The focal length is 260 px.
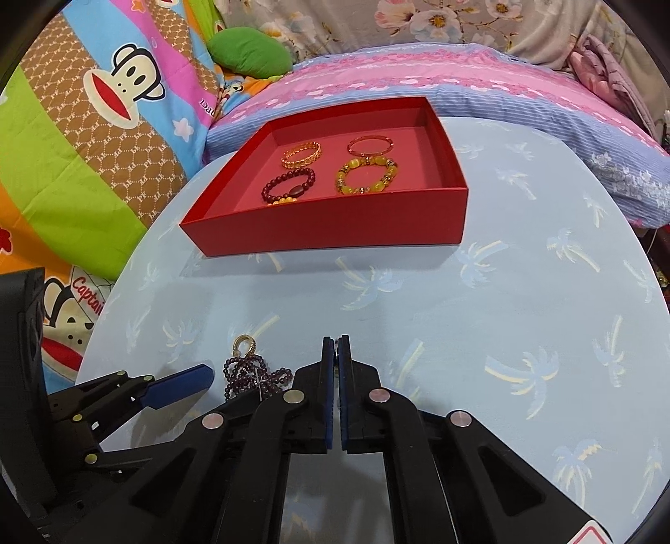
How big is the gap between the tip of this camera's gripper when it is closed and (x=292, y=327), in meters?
0.06

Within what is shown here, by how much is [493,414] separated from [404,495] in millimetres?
102

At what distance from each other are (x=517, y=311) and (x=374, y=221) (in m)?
0.12

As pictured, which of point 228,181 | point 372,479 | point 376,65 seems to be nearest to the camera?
point 372,479

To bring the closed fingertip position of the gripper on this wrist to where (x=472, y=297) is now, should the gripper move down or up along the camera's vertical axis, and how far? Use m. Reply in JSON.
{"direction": "up", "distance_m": 0.026}

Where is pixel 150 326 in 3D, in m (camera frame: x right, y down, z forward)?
(-0.190, 0.046, 0.213)

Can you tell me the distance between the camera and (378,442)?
6.5cm

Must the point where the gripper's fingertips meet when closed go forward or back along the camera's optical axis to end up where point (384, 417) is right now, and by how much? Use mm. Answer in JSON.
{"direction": "back", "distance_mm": 59}

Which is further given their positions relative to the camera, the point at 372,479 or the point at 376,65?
the point at 376,65

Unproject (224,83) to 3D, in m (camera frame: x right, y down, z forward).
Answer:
(-0.365, -0.649, 0.603)

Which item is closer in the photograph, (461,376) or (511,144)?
(461,376)

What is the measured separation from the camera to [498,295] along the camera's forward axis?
0.15 metres

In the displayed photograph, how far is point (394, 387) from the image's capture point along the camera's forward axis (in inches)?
5.32

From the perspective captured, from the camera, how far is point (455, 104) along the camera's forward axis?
1.063 feet

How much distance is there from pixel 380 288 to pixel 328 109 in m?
0.29

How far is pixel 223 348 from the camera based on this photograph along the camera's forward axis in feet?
0.58

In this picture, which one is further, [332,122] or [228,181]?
[332,122]

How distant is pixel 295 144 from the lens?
0.36 meters

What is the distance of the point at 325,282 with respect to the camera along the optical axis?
0.19 metres

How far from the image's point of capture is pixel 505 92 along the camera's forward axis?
0.990ft

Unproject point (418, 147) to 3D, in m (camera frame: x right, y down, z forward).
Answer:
(0.100, -0.162, 0.272)

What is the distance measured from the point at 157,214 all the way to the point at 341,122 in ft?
1.15

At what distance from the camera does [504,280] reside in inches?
5.97

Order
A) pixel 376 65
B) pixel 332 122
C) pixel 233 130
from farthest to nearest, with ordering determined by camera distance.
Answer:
pixel 376 65 → pixel 233 130 → pixel 332 122

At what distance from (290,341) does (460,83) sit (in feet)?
1.74

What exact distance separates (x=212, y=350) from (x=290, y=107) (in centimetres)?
44.4

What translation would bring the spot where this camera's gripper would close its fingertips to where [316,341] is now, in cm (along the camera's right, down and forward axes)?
(-1.4, 0.2, 3.5)
